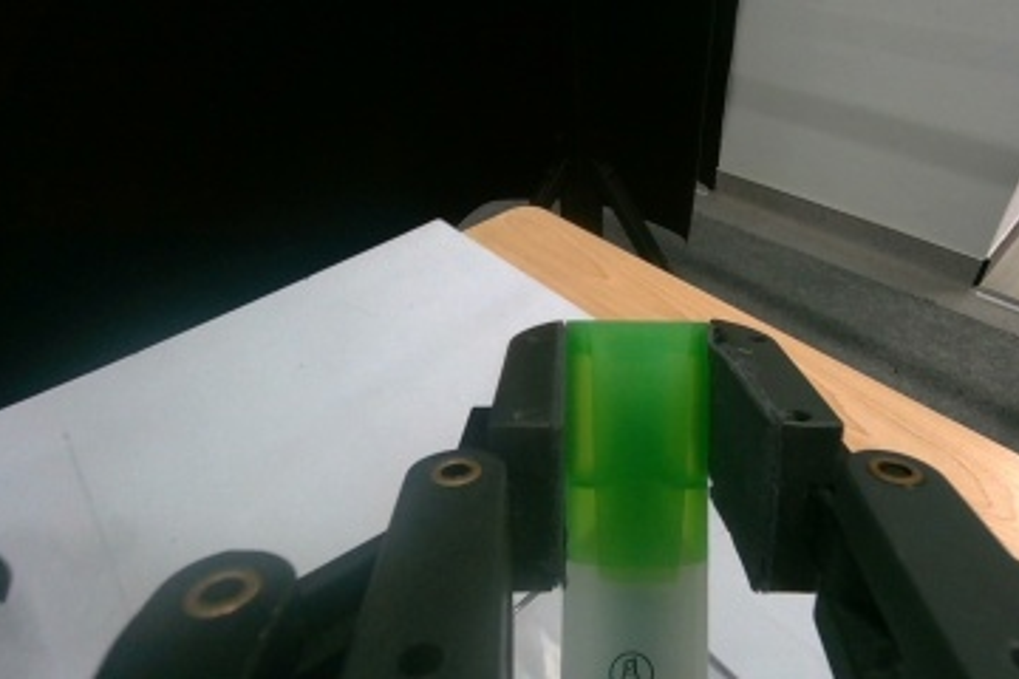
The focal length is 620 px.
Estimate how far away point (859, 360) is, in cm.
130.1
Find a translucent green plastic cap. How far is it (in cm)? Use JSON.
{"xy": [635, 360], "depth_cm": 8.9}
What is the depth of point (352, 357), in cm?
40.2
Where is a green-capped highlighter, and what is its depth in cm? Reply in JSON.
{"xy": [635, 609], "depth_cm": 8.1}
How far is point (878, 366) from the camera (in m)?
1.290
